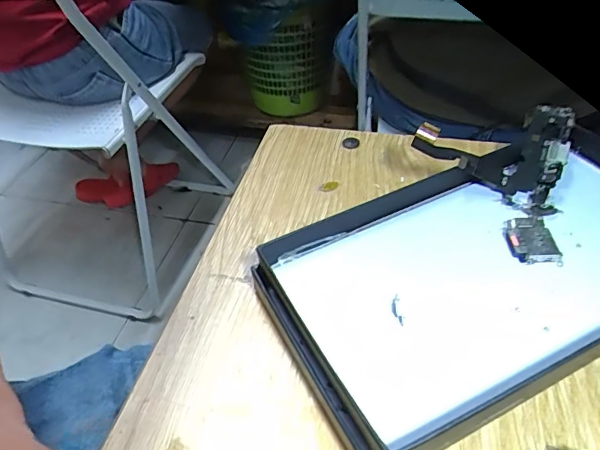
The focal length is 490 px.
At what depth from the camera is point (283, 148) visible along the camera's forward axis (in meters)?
0.301

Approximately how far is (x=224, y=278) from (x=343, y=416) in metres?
0.093

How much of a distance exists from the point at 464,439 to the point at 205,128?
1535mm

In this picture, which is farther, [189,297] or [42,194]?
[42,194]

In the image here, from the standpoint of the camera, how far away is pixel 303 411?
0.178 metres

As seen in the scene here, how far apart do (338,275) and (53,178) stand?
1.436m

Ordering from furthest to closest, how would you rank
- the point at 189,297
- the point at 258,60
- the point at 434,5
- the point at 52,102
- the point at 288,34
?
the point at 258,60 → the point at 288,34 → the point at 52,102 → the point at 434,5 → the point at 189,297

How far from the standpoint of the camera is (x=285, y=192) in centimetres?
27.3

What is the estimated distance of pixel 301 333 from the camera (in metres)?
0.171

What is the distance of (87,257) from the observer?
1.399 metres

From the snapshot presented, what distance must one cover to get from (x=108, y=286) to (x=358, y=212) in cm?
129.0

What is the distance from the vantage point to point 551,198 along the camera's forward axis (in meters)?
0.222

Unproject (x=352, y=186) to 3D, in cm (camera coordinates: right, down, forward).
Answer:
(2.9, -2.2, 27.5)

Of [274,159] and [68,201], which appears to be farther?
[68,201]

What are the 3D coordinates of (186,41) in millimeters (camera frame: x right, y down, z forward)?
(-283, -458, 1225)

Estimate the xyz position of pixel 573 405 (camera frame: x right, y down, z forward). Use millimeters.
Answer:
(98, 64, 176)

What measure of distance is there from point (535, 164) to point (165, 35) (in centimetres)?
104.0

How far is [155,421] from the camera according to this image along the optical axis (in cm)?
18.0

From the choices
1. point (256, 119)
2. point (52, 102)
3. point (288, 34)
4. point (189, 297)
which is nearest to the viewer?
point (189, 297)

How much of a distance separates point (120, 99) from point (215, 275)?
79.9 cm

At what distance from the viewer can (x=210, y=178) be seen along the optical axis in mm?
1428

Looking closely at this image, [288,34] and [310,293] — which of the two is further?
[288,34]

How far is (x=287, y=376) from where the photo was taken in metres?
0.190
